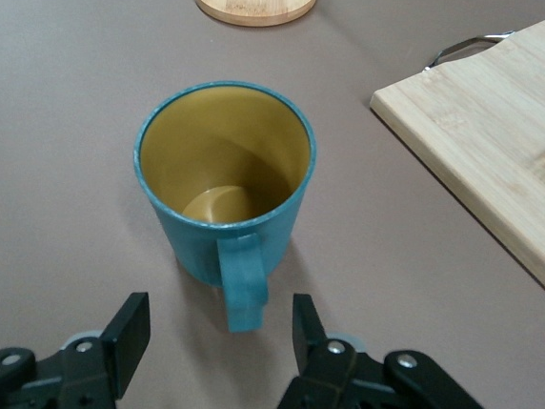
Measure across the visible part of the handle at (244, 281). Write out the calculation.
Actual size: about 1.7 cm
Opposite edges: (223, 285), (266, 279)
Apparent size = sqrt((266 - 223)^2 + (285 - 279)^2) = 43 px
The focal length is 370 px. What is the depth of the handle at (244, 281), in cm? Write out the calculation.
Depth = focal length * actual size / apparent size = 370 * 1.7 / 43 = 14.6 cm
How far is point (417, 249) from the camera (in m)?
0.244
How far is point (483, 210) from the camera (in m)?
0.249
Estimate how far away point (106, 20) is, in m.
0.380
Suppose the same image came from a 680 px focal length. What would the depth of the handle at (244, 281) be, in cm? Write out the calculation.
Depth = focal length * actual size / apparent size = 680 * 1.7 / 43 = 26.9 cm
